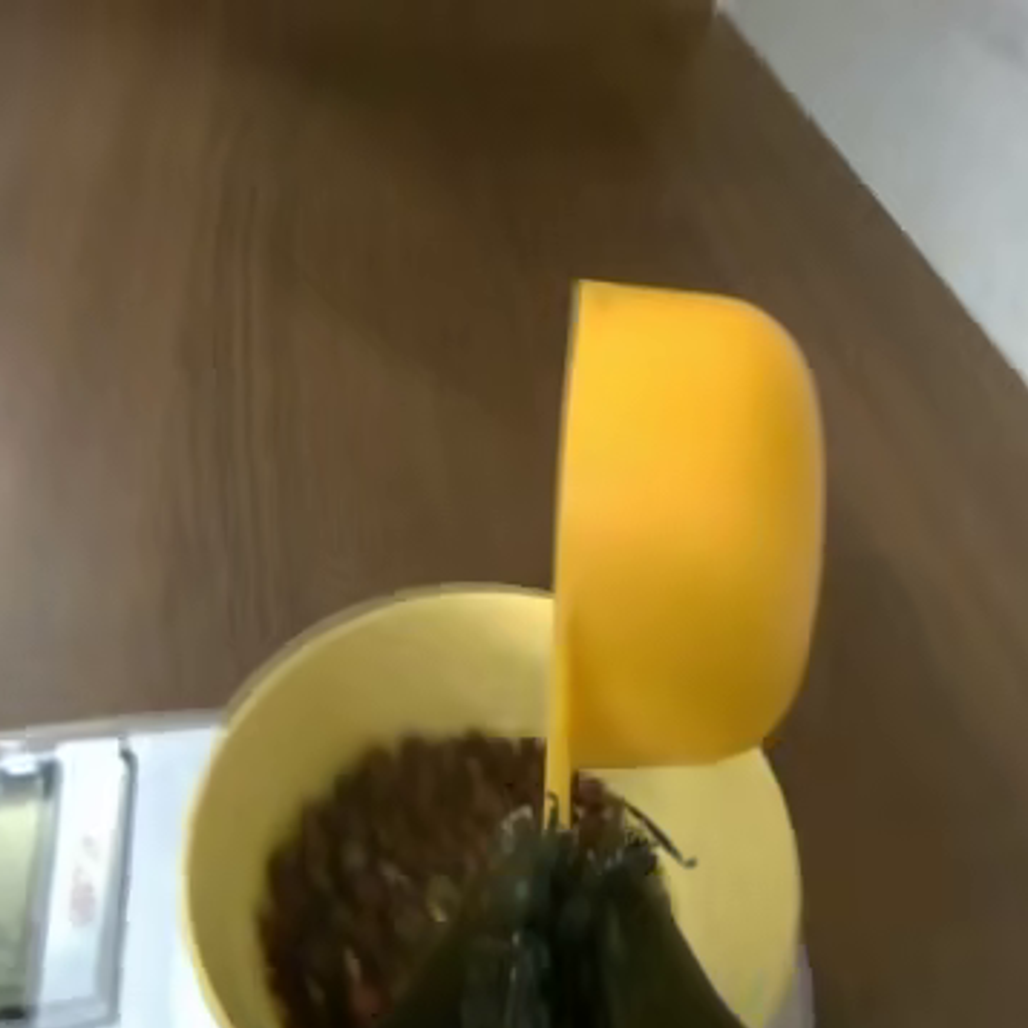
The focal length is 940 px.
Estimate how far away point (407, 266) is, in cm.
46.6
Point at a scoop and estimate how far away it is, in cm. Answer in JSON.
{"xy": [689, 447], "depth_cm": 9.5}
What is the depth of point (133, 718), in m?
0.274
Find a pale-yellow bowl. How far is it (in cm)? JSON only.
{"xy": [421, 663], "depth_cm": 22.6}
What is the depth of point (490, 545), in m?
0.349
